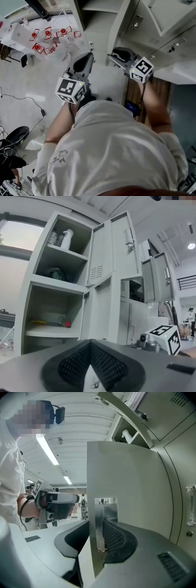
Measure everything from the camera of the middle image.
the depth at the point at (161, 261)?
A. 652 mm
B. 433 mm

A

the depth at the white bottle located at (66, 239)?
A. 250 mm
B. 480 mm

B

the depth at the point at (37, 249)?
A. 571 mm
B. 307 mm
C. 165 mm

B

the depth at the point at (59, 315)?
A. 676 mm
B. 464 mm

A

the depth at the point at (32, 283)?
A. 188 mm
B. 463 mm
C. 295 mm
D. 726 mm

C

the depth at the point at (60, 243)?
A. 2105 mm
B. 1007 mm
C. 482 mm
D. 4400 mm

C

